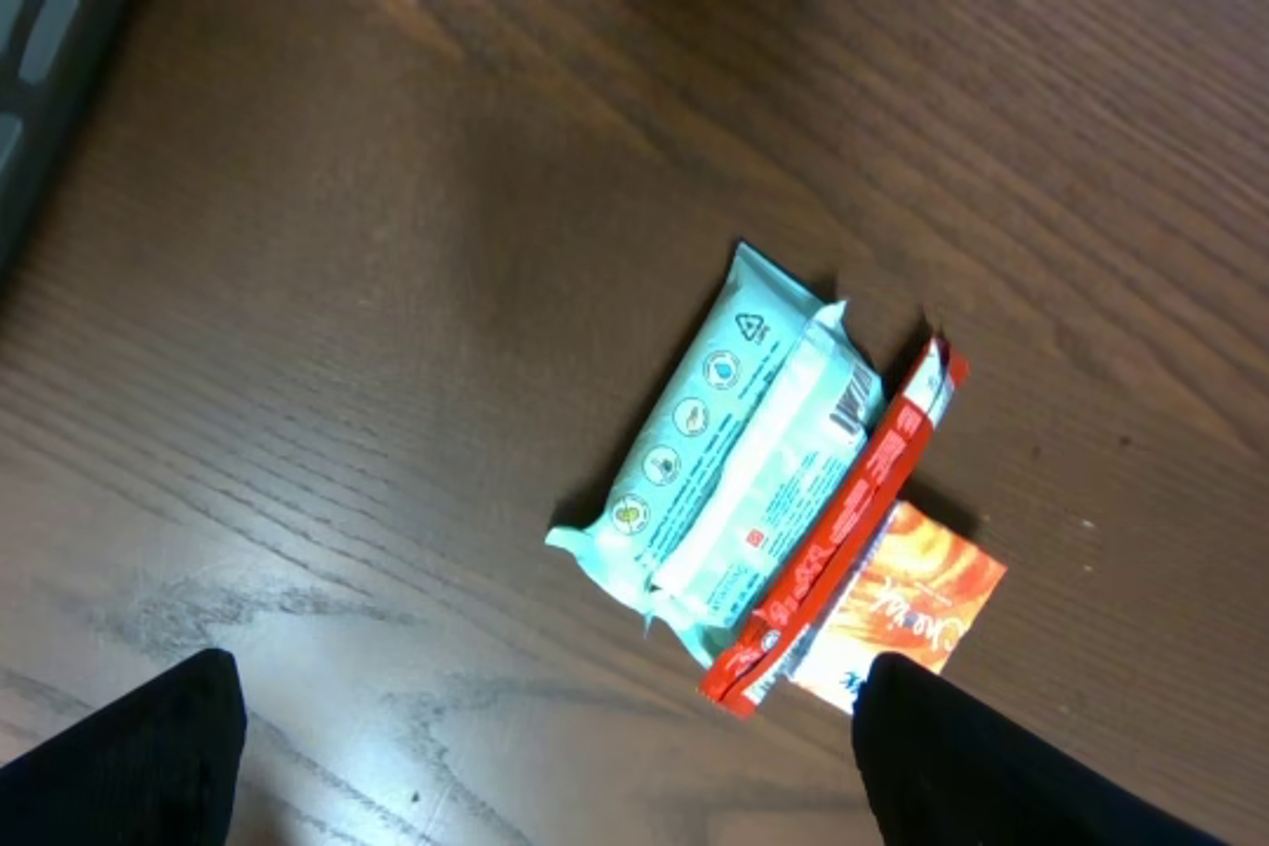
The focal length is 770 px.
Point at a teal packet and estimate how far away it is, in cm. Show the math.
Position in the image: (750, 442)
Edges: (630, 605), (828, 305)
Apparent span = sqrt((828 - 630)^2 + (605 - 305)^2) = 359 px
Actual span: about 12.3 cm
Distance from the camera = focal length * actual span / apparent span = 770 * 12.3 / 359 = 26.4 cm
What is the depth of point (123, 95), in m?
0.241
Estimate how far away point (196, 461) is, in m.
0.256
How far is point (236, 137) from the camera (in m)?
0.247
